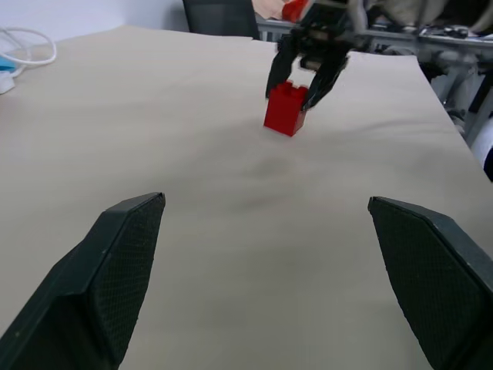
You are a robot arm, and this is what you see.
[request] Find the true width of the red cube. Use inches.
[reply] 1.7in
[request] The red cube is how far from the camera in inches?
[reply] 13.5in
